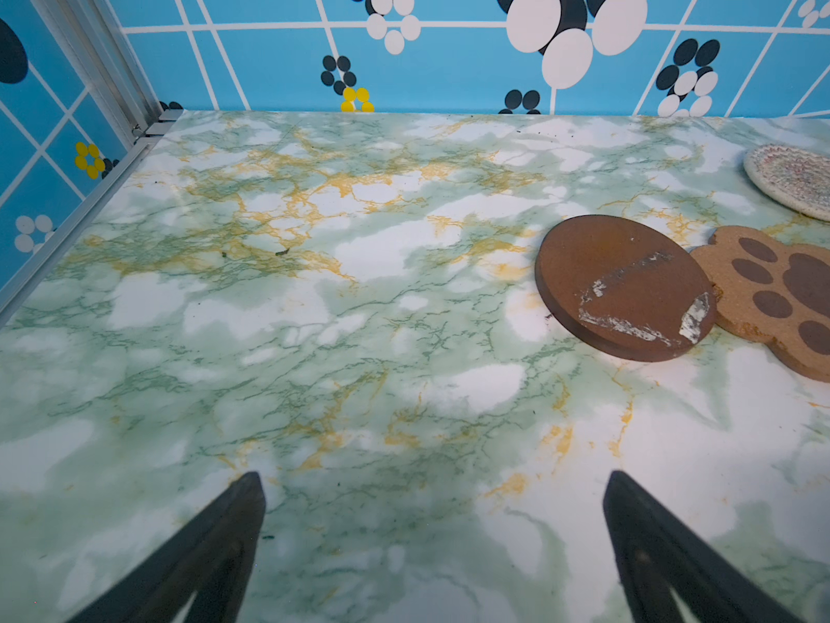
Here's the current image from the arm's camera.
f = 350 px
<question>Estimate the straight-line distance from the gripper tips to the paw-print coaster seen at 799,301. Measure in metres.</question>
<answer>0.277 m</answer>
